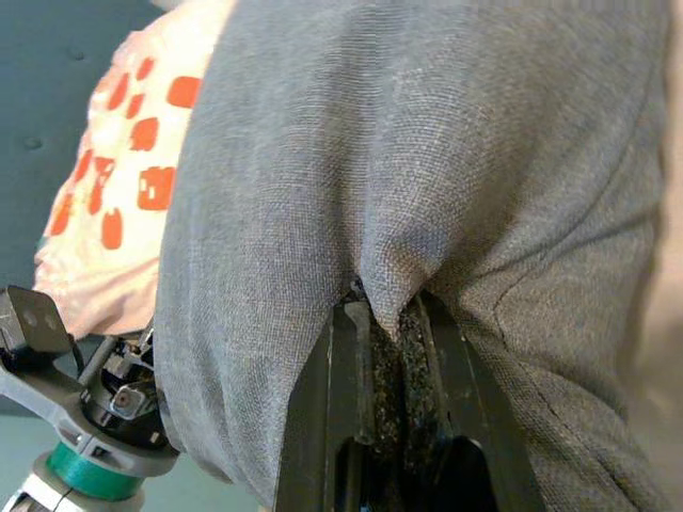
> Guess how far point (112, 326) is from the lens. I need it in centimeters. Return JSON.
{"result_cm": 56.2}
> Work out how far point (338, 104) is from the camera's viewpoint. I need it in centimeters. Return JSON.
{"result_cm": 10.8}
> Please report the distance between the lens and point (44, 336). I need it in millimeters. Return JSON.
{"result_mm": 223}
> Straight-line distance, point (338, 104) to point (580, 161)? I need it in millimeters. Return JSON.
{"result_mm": 60}
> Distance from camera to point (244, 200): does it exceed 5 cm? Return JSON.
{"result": true}
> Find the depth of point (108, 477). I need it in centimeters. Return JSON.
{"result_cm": 21.6}
